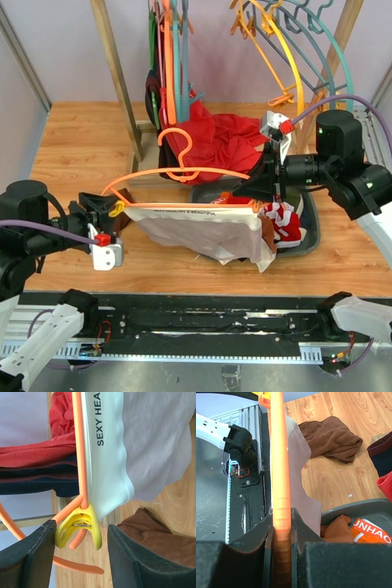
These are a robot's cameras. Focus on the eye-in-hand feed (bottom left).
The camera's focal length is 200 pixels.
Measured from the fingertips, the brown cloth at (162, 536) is 315 mm away.
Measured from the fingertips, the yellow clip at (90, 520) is 9 mm away.
